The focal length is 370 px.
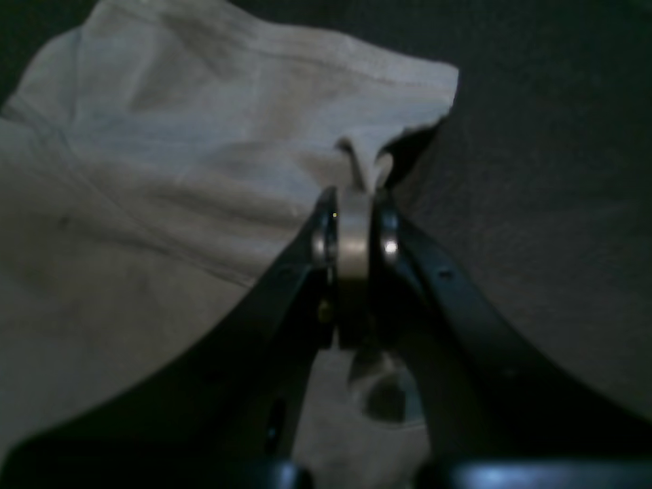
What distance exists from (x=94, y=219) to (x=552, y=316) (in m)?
0.21

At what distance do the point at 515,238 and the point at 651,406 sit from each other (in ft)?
0.36

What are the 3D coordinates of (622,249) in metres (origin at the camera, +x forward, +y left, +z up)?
(0.173, -0.150, -0.003)

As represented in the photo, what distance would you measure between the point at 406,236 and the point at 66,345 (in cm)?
15.1

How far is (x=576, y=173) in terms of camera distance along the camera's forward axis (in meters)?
0.18

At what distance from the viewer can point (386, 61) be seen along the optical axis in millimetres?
163

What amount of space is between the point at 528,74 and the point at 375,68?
0.276 ft

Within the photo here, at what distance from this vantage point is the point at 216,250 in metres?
0.15

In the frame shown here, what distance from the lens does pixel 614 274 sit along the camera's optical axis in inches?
6.80

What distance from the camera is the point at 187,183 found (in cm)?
14.6

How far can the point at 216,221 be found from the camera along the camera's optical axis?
0.15m

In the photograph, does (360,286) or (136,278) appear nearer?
(360,286)

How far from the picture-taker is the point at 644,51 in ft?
0.59

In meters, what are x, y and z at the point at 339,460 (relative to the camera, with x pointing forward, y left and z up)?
(0.168, -0.007, -0.098)

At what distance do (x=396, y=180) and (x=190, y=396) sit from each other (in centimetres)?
14.5

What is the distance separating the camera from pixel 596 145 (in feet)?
0.58

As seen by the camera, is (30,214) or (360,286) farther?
(30,214)

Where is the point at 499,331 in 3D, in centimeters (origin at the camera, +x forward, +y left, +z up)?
(6.2, -3.0, -1.5)

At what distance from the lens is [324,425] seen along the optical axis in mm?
168

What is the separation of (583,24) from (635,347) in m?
0.17
